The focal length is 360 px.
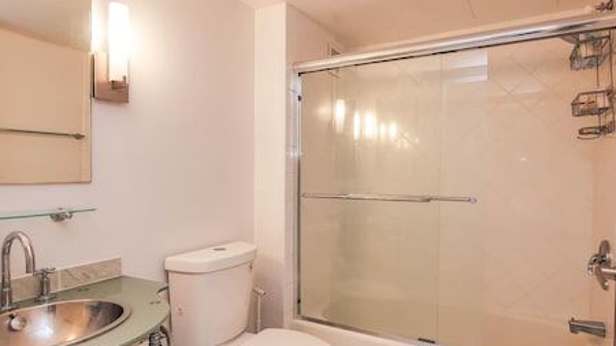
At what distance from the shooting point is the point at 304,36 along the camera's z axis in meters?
2.16

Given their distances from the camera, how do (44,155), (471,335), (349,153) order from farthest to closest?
(349,153) > (471,335) > (44,155)

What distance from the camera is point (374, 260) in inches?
90.2

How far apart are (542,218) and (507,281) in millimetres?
456

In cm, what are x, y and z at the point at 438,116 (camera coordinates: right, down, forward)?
(78, -33, 210)

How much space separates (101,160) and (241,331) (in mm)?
925

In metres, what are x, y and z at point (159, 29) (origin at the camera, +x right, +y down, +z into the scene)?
(-0.62, -0.60, 1.57)

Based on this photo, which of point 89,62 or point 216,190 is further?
point 216,190

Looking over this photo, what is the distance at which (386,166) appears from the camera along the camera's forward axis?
88.9 inches

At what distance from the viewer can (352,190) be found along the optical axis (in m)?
2.34

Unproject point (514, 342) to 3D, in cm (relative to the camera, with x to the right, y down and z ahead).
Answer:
(124, 102, 203)

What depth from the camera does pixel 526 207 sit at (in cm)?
215

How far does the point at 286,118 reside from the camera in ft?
6.58

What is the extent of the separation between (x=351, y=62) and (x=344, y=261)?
4.10 feet

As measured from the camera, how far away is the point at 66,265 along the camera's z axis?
4.06 feet

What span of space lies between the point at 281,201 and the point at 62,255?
3.35 ft

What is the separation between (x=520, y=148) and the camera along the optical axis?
2.17m

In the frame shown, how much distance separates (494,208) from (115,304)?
2129 mm

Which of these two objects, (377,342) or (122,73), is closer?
(122,73)

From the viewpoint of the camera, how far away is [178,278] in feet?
4.96

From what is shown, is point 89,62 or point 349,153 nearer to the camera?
point 89,62

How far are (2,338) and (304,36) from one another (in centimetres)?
188

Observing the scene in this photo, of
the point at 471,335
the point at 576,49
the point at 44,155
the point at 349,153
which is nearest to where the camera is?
the point at 44,155
